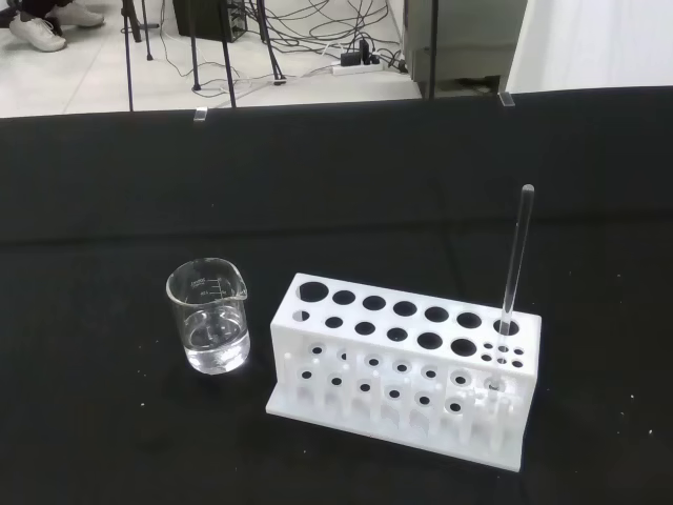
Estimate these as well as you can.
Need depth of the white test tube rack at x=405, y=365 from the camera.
It's 54.5 centimeters away.
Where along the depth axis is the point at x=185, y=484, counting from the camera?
Somewhere near 54.7 centimeters.
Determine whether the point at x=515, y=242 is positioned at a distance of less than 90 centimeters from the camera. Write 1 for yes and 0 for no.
1
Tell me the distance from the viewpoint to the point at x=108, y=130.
Its depth is about 101.1 centimeters.
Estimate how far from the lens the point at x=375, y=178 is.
Depth: 89.2 centimeters.
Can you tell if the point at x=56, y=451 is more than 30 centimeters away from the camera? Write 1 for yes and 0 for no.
1
